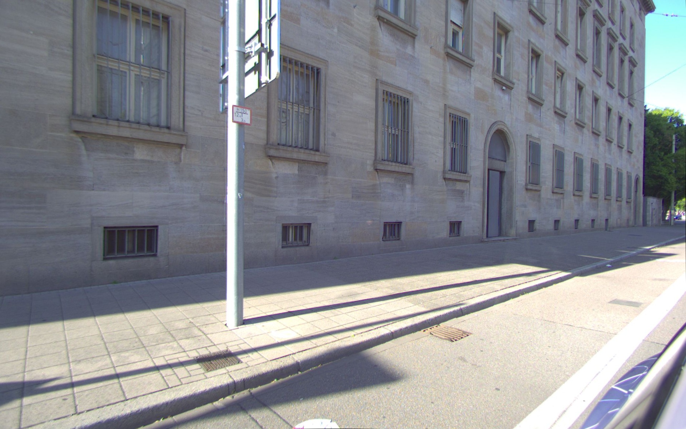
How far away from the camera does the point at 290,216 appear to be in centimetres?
803

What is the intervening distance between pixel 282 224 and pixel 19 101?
4708 millimetres

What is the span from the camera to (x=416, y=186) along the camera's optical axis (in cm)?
1103

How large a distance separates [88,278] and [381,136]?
7.35 meters

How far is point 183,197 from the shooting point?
6.55 m

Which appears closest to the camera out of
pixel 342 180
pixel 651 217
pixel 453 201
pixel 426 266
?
pixel 426 266

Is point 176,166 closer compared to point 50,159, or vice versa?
point 50,159

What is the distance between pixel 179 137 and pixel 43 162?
199cm

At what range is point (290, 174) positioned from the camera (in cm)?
804

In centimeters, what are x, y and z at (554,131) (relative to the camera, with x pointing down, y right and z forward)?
(-391, 1113, 1828)

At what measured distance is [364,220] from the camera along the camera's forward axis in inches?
377

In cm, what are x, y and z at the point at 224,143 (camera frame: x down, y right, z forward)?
(-128, -226, 705)

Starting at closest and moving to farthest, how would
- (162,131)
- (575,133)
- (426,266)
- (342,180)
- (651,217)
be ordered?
(162,131)
(426,266)
(342,180)
(575,133)
(651,217)

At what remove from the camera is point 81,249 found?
5.57 m

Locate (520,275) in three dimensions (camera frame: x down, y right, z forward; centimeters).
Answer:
(136, 396, 772)

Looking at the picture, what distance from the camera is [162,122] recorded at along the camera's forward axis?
6.54 meters

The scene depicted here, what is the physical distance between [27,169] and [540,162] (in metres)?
18.6

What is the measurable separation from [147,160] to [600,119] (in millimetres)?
27687

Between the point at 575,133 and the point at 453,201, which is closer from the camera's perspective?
the point at 453,201

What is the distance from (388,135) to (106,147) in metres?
7.09

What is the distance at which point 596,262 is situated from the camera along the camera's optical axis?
10.0 metres

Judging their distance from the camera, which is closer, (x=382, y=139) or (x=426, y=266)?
(x=426, y=266)

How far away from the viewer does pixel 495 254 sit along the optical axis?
10.6 m
